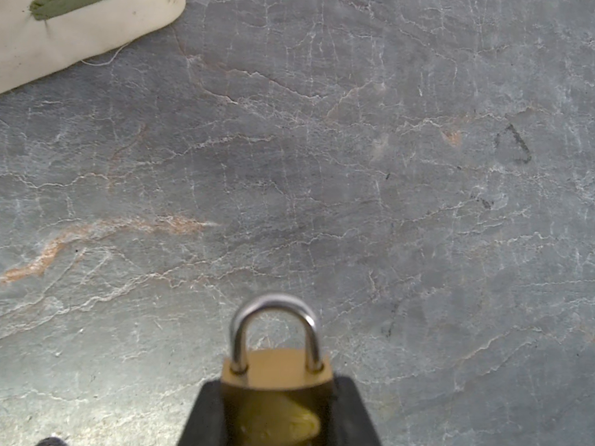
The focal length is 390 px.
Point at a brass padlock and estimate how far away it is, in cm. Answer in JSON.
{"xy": [274, 382], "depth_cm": 8.4}
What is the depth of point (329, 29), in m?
0.30
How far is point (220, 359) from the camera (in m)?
0.26
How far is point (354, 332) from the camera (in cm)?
29.4
